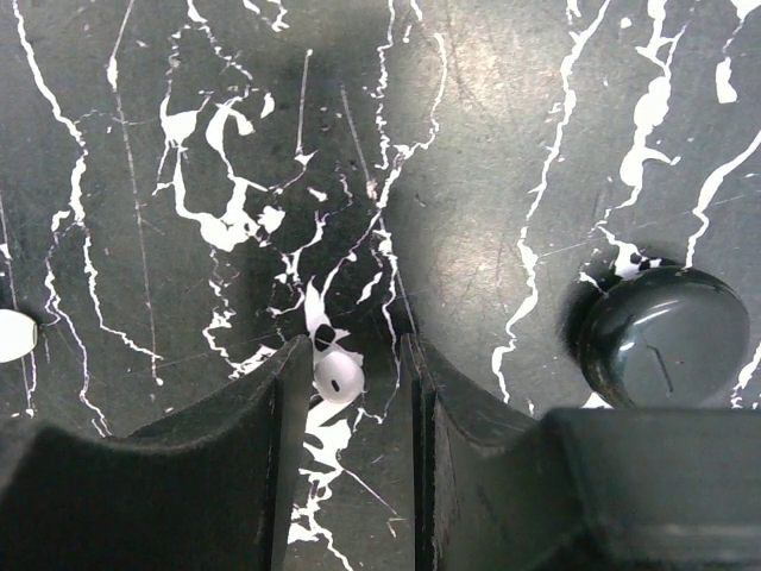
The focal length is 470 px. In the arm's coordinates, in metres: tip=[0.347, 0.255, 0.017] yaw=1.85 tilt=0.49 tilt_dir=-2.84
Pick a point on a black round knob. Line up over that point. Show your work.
Black round knob: at (664, 339)
Going straight down, the gripper lands at: (356, 338)
Offset right in the picture ≈ 0.089 m
Offset up in the picture ≈ 0.009 m
Picture right, in the arm's axes = (cos(yaw), sin(yaw)) = (cos(1.85), sin(1.85)) = (-0.276, 0.961)
Picture up, in the arm's axes = (-sin(yaw), cos(yaw)) = (-0.961, -0.276)
Move = offset right * picture right + offset up * picture up = 0.089 * (-0.276, 0.961) + 0.009 * (-0.961, -0.276) = (-0.033, 0.083) m
Goal = tip + move = (0.347, 0.255) + (-0.033, 0.083) = (0.314, 0.338) m
Length of the move = sqrt((-0.033)^2 + 0.083^2) = 0.089 m
Lined up before the move (within 0.02 m)? 0.089 >= 0.02, so no
